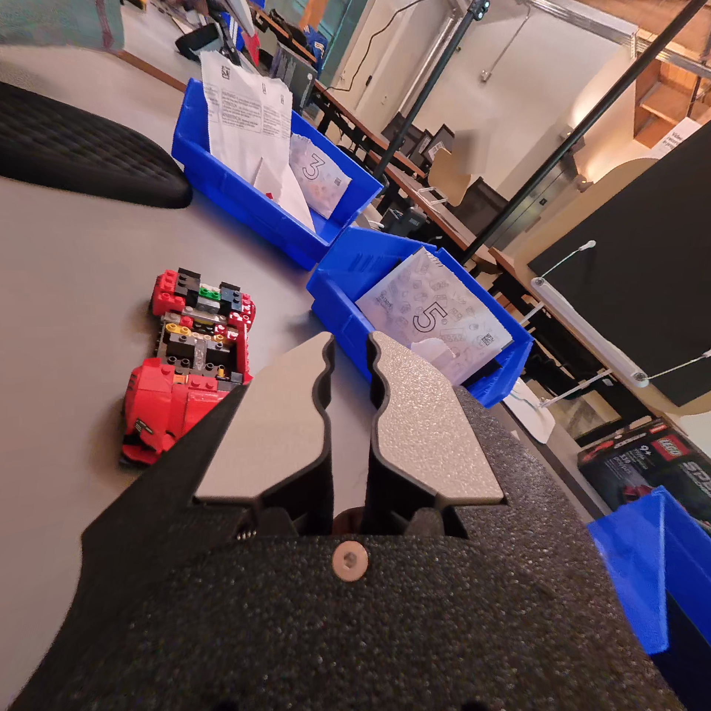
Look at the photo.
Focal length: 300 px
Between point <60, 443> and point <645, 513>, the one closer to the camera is point <60, 443>.
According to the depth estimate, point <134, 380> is 158 millimeters from the camera.
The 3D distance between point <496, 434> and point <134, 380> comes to 174 millimeters.
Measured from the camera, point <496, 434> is 79 millimeters away.
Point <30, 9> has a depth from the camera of 240 millimeters.
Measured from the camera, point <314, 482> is 71 millimeters away.
